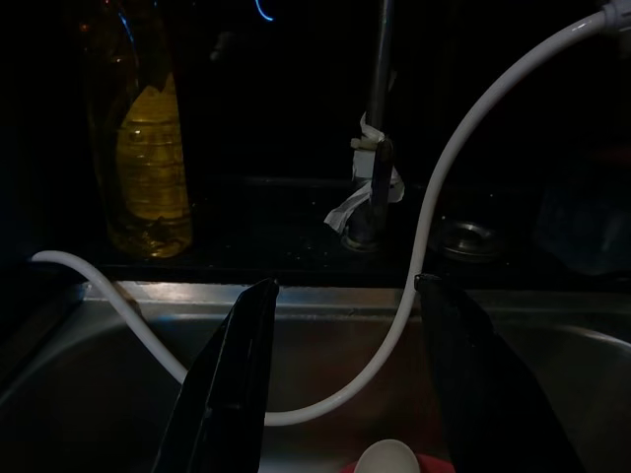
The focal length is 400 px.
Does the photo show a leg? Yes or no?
No.
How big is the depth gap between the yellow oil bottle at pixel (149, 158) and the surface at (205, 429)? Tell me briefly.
By about 0.27 m.
